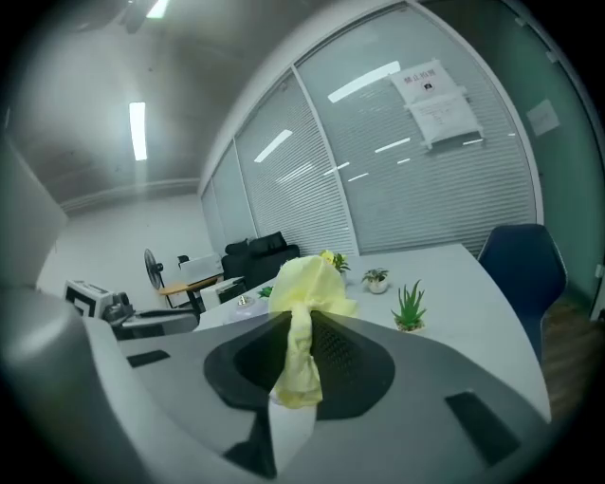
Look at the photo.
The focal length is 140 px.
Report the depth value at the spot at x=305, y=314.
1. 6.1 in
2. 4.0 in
2. 4.0 in
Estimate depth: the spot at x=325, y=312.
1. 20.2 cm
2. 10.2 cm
2. 10.2 cm
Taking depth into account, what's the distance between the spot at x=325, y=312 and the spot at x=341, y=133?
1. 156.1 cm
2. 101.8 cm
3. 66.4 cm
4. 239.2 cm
2. 101.8 cm
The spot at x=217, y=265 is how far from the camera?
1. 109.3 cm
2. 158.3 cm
2. 158.3 cm
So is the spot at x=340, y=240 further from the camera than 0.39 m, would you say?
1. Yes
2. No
1. Yes
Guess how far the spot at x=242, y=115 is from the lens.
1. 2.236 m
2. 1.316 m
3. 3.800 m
2. 1.316 m
